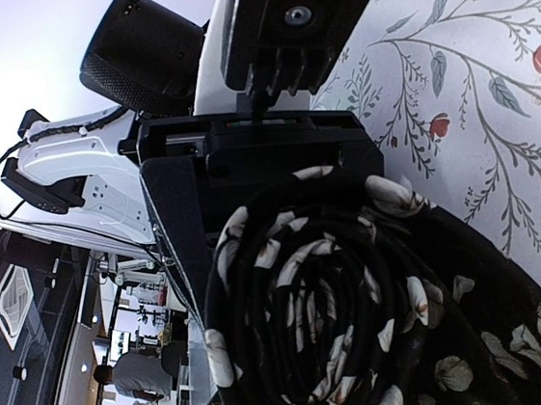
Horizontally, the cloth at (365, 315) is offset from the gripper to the right.
